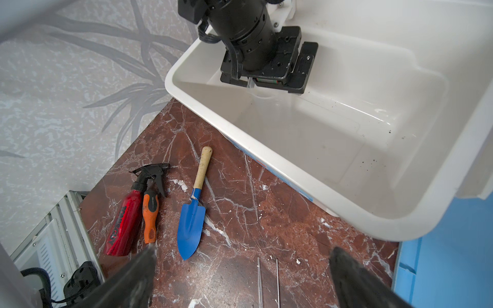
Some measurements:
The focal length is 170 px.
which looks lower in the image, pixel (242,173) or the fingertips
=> the fingertips
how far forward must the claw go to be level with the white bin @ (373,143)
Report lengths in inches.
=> 8.3
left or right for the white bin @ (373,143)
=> right
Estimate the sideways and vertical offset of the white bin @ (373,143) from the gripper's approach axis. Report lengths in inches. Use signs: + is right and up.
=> (9.3, -1.2)
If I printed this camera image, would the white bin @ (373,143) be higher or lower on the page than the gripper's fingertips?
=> higher
